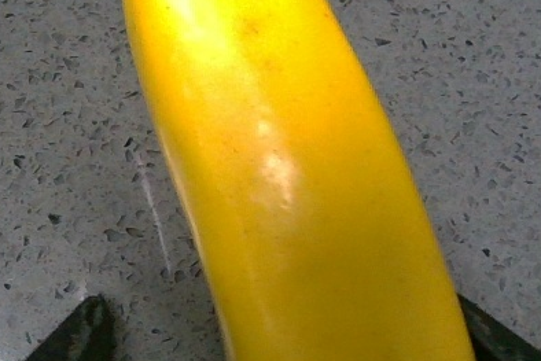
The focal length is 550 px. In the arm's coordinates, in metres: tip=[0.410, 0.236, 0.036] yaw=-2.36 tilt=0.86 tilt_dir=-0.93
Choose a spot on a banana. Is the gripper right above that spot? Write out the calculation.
Banana: at (272, 124)
Spot straight below the gripper: (246, 307)
Error right in the image ≈ -0.004 m
Error up in the image ≈ 0.021 m
Image right, in the arm's axes = (cos(yaw), sin(yaw)) = (cos(-2.36), sin(-2.36)) = (-0.710, -0.704)
Image up, in the arm's axes = (-sin(yaw), cos(yaw)) = (0.704, -0.710)
Move = error right × image right + error up × image up = -0.004 × (-0.710, -0.704) + 0.021 × (0.704, -0.710) = (0.018, -0.012) m
New position = tip + move = (0.410, 0.236) + (0.018, -0.012) = (0.428, 0.224) m
Length of the move = √(0.018² + (-0.012)²) = 0.022 m
Lined up (within 0.02 m)? 0.022 ≥ 0.02, so no
